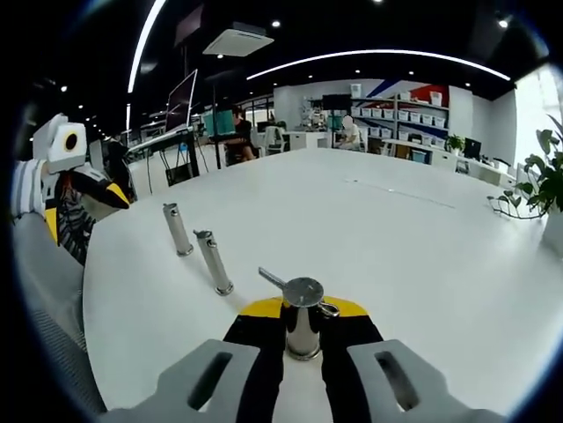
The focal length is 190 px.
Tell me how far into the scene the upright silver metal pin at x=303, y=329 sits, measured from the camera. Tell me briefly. Close to 8.1 cm.
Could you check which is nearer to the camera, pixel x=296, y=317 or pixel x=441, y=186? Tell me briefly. The closer one is pixel x=296, y=317.
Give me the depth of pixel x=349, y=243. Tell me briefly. It's roughly 21.8 cm from the lens.
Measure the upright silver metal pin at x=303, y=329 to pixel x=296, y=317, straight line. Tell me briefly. About 1.1 cm apart.
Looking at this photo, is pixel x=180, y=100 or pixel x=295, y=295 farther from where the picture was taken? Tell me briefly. That's pixel x=180, y=100.
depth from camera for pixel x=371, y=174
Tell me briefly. 50.7 cm or so.
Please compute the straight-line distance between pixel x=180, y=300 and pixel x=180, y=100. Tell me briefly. About 78.5 cm apart.
